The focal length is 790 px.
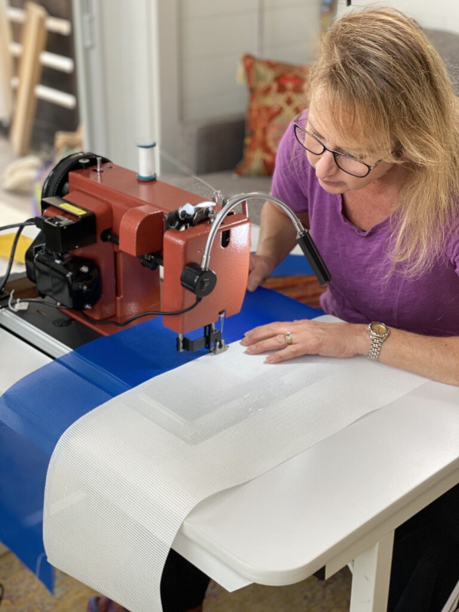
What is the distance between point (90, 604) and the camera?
5.74ft

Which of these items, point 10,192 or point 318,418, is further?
point 10,192

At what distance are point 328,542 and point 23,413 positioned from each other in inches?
21.1

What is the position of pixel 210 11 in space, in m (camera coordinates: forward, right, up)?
(3.54, -0.08, 1.33)

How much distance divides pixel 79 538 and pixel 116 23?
9.38 feet

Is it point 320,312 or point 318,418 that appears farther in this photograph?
point 320,312

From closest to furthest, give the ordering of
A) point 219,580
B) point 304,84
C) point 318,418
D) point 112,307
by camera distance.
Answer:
1. point 219,580
2. point 318,418
3. point 112,307
4. point 304,84

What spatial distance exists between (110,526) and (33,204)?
2768mm

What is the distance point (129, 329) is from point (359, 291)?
0.50 meters

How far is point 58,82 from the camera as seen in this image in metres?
4.25

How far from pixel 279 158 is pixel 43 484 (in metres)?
0.86

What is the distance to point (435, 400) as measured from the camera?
130 cm

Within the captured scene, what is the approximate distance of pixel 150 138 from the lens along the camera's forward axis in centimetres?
361

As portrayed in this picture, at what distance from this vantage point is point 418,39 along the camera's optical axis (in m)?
1.27

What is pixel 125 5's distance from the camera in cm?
345

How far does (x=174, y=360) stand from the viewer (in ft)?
4.51

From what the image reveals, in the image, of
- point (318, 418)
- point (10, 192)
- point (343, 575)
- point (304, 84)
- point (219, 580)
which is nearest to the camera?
point (219, 580)

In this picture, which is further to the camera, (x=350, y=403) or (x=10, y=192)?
(x=10, y=192)

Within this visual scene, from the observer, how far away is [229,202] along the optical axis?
1.21 meters

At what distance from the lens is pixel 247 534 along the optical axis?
1.01 m

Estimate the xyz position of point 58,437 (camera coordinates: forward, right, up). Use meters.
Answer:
(1.20, -0.26, -0.20)

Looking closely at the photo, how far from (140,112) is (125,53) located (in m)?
0.26

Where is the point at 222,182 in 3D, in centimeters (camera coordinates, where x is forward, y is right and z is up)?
(324, -3, 51)
